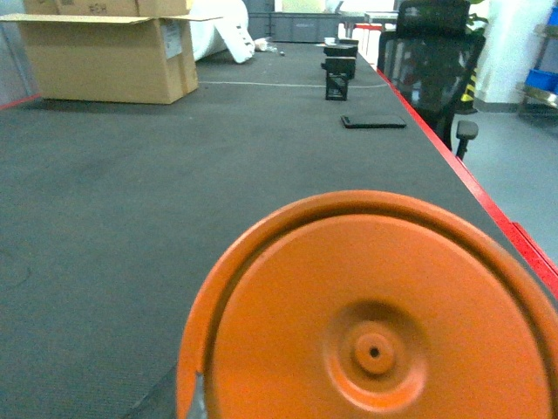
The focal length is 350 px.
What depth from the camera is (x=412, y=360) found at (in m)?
0.083

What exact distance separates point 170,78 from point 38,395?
1.029 m

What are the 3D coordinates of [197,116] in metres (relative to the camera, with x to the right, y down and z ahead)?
(-0.260, -0.300, 1.041)

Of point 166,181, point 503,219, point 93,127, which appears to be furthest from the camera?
point 93,127

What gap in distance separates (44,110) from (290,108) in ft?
2.514

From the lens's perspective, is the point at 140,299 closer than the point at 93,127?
Yes

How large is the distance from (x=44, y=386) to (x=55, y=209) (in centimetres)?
35.3

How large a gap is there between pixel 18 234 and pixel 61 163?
276mm

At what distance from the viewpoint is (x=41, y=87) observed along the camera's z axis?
3.827 ft

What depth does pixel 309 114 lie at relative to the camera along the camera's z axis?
3.481ft

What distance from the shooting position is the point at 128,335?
0.367m

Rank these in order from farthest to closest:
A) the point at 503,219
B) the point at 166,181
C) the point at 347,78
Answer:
the point at 347,78, the point at 166,181, the point at 503,219

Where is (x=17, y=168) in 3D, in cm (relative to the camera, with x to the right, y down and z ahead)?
(-55.3, -10.0, 72.0)

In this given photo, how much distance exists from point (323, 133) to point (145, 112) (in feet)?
1.840

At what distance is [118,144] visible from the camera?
0.843 meters

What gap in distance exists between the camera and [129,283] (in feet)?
1.418

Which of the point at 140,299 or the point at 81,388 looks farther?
the point at 140,299

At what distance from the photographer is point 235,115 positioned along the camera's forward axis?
1055 millimetres

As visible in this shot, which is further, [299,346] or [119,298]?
[119,298]

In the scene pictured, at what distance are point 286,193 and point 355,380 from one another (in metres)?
0.562

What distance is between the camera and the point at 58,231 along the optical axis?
0.527 meters

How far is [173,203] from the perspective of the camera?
1.972 feet

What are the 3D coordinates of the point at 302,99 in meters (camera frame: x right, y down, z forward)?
(0.060, -0.416, 1.231)
